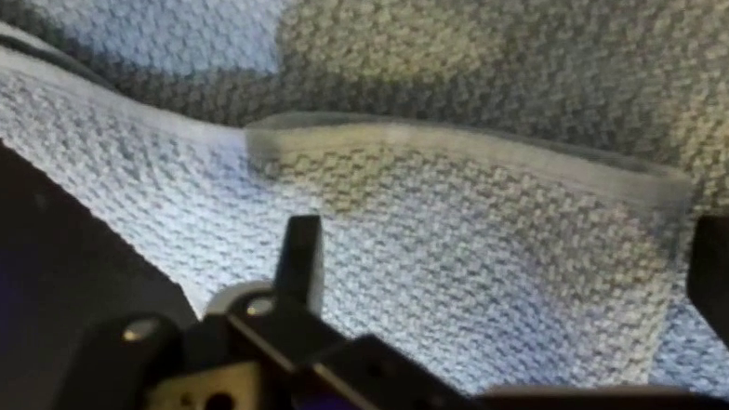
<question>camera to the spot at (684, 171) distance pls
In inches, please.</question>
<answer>6.3 in</answer>
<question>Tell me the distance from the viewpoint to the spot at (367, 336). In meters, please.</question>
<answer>0.101 m</answer>
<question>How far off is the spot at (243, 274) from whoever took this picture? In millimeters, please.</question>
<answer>194 mm</answer>
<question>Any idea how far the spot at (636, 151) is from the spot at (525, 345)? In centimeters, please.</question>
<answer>5.8 cm</answer>
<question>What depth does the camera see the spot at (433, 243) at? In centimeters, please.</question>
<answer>17.7 cm</answer>
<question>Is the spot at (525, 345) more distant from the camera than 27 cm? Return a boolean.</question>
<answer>false</answer>
